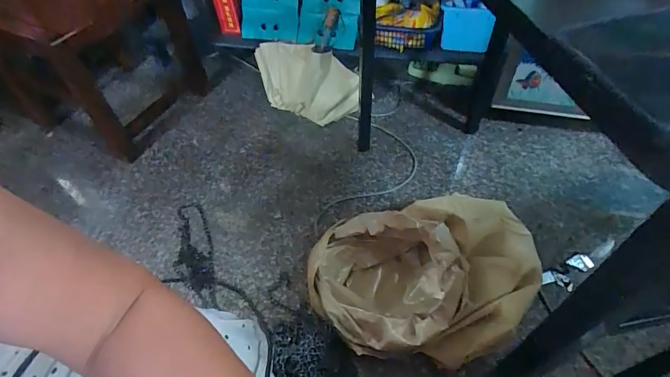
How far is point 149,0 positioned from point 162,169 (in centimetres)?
61.9

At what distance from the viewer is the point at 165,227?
41.68 inches

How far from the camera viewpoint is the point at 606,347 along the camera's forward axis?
775 mm

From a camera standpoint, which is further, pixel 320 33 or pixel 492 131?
pixel 320 33

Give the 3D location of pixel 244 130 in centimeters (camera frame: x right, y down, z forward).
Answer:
(-30.6, -19.6, 129.6)

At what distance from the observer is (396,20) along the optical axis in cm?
125.0

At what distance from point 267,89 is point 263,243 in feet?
1.85

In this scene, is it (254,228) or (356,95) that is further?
(356,95)

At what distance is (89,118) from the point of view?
124.3 centimetres

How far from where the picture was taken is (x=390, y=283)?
3.081 feet

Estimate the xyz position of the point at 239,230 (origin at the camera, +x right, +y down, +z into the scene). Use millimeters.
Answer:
(-259, 114, 1036)

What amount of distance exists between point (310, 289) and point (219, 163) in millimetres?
545

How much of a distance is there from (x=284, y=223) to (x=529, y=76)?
2.625 feet

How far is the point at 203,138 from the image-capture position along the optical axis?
129.2 centimetres

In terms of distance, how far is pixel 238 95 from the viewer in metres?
1.39

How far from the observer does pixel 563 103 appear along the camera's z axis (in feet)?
3.62

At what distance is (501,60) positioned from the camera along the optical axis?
1.15 m

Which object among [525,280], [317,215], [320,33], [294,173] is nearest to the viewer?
[525,280]

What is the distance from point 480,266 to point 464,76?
0.78 meters

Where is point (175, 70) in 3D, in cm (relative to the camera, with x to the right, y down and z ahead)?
(-61.8, -45.8, 148.1)

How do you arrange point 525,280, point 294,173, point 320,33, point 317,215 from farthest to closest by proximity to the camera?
point 320,33, point 294,173, point 317,215, point 525,280

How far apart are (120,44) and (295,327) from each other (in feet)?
4.18

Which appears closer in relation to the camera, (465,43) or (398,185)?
(398,185)
